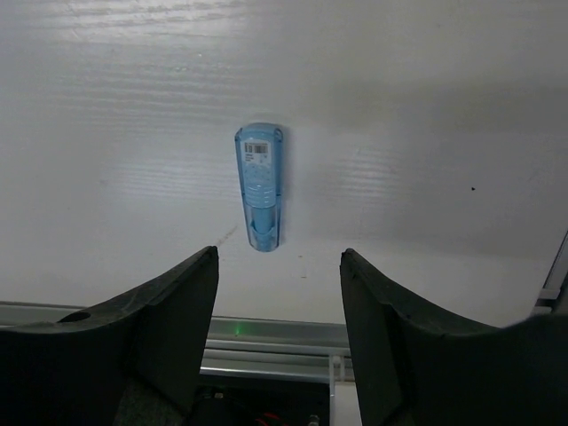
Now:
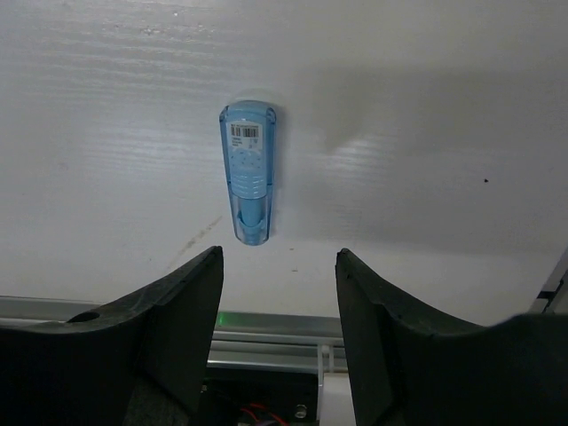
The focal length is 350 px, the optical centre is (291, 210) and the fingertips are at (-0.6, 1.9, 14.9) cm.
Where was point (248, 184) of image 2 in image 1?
[259, 194]
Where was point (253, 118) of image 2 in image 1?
[263, 137]
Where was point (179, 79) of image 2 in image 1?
[202, 106]
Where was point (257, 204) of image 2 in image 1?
[268, 213]
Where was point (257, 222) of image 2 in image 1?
[268, 229]
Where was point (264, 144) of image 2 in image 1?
[273, 159]
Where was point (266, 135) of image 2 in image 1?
[274, 151]
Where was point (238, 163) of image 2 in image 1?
[251, 176]
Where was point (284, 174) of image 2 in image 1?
[291, 185]
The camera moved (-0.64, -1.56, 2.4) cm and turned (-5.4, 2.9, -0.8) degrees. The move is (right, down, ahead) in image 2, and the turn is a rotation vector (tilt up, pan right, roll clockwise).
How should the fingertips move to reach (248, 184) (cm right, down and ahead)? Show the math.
Match in image 1: (259, 194)
Lens distortion: small
Corrected for the turn = (259, 194) rotated by (5.4, -2.9, 0.8) degrees = (241, 160)
Parallax in y = 160 − 184 = -24 px
Pixels from centre = 160 − 210 = -50 px
Depth = (focal length × move down − pixels from centre × move ahead) ÷ parallax = (350 × (-1.56) − (-50) × 2.4) ÷ (-24) = (-546 − (-120)) ÷ (-24) = -426 ÷ (-24) = 17.8 cm
Right of the camera = (x − centre x) × depth ÷ focal length = (248 − 291) × 17.8 ÷ 350 = -2.2 cm
Down from the camera = (y − centre y) × depth ÷ focal length = (184 − 210) × 17.8 ÷ 350 = -1.3 cm
Offset = (right, down, depth) − fingertips = (-2.2, -1.3, 17.8) − (-0.6, 1.9, 14.9) = (-1.6, -3.2, 2.9) cm
Between the fingers? no
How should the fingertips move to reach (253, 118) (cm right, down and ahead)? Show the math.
Match in image 1: (263, 137)
Lens distortion: small
Corrected for the turn = (263, 137) rotated by (5.4, -2.9, 0.8) degrees = (245, 101)
Parallax in y = 101 − 118 = -17 px
Pixels from centre = 101 − 210 = -109 px
Depth = (focal length × move down − pixels from centre × move ahead) ÷ parallax = (350 × (-1.56) − (-109) × 2.4) ÷ (-17) = (-546 − (-261.6)) ÷ (-17) = -284.4 ÷ (-17) = 16.7 cm
Right of the camera = (x − centre x) × depth ÷ focal length = (253 − 291) × 16.7 ÷ 350 = -1.8 cm
Down from the camera = (y − centre y) × depth ÷ focal length = (118 − 210) × 16.7 ÷ 350 = -4.4 cm
Offset = (right, down, depth) − fingertips = (-1.8, -4.4, 16.7) − (-0.6, 1.9, 14.9) = (-1.2, -6.3, 1.8) cm
Between the fingers? no
